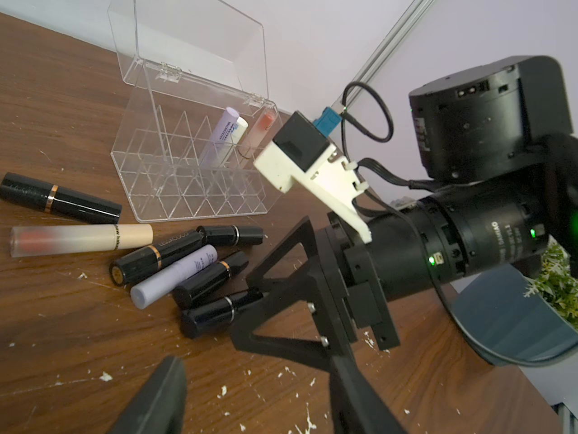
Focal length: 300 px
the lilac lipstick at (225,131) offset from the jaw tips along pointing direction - 0.29 m
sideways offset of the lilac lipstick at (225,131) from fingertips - left by 0.03 m
